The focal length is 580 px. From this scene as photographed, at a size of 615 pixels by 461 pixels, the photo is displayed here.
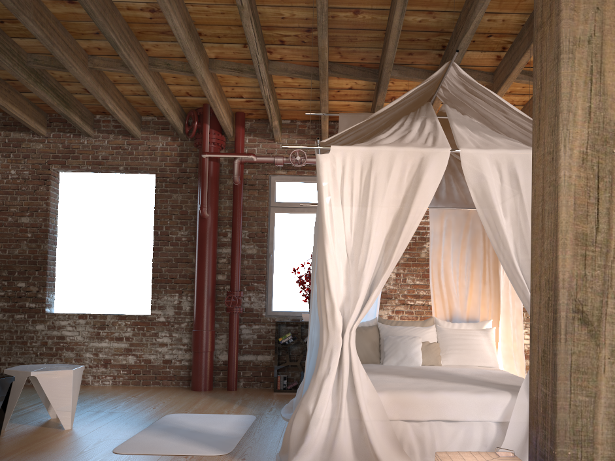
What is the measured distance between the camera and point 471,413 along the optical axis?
12.0 ft

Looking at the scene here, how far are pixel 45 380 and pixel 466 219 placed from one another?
416 centimetres

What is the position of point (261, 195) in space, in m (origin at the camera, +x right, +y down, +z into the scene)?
(-0.57, -0.43, 7.35)

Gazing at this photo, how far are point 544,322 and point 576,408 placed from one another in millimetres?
328

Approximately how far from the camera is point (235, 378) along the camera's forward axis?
685 centimetres

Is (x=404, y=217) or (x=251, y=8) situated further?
(x=251, y=8)

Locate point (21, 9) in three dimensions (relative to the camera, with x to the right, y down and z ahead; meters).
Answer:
(-2.19, -1.68, 4.73)

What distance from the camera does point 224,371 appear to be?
23.3 feet

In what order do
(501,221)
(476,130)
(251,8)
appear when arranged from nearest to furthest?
(501,221)
(476,130)
(251,8)

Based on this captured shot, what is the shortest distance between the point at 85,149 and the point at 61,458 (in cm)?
458

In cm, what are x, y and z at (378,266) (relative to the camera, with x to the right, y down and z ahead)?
(46, 24, 376)

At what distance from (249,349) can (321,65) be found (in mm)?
3538

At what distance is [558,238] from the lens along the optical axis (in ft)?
6.50

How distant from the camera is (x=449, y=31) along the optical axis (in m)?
5.18

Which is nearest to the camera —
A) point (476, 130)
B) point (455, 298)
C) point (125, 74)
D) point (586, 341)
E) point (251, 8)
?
point (586, 341)

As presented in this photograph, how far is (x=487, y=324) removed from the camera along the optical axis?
574 cm

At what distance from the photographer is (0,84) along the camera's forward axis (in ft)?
21.6

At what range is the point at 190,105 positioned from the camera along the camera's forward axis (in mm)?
7108

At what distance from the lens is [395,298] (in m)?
7.12

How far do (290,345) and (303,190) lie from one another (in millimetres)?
1979

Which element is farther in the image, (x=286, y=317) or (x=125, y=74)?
(x=286, y=317)

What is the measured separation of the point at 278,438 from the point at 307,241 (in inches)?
129

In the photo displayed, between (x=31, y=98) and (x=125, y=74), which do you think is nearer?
(x=125, y=74)
